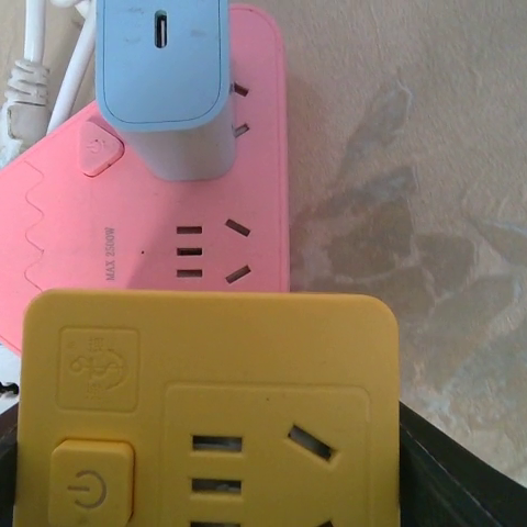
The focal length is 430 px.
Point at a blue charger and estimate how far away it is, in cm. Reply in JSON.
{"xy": [164, 49], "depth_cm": 9.2}
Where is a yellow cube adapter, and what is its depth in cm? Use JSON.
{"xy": [178, 408], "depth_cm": 6.8}
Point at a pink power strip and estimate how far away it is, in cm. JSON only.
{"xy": [76, 214], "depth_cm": 13.9}
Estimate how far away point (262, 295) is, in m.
0.070
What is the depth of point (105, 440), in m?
0.069
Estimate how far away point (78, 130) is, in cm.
14.0
